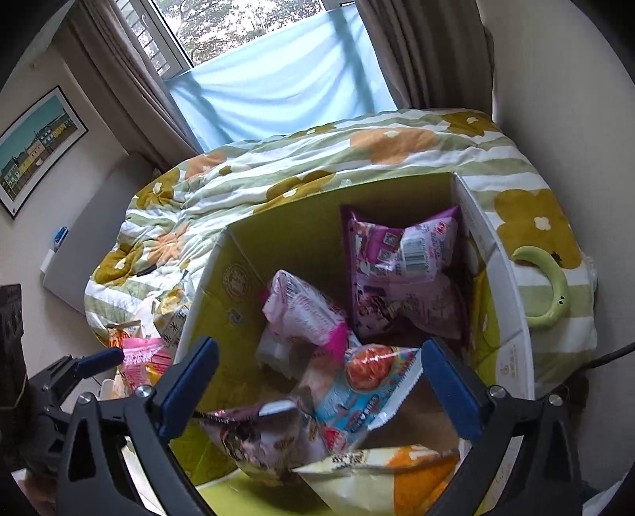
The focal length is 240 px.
How far away from the viewer does the box at (222, 302) sit? Reply in plain English.
Answer:
It's 241 millimetres away.
Ranking the blue-white bag at (369, 393) and the spot at pixel (377, 107) by distance from the camera, which comes out farther? Reply in plain English.
Answer:
The spot at pixel (377, 107), by depth.
So which is further, the spot at pixel (380, 441) or the spot at pixel (134, 136)? Reply in plain English.
Answer:
The spot at pixel (134, 136) sits farther back.
Distance of the spot at pixel (339, 434) from the lens? Reply in plain English.
Answer:
Its depth is about 156 millimetres.
How far does the camera sit from the spot at pixel (426, 222)? Reply in plain English.
Answer:
Around 190 millimetres.
Need the farther of the spot at pixel (220, 245) and the spot at pixel (280, 186) from the camera. Reply in plain English.
Answer:
Farther: the spot at pixel (280, 186)
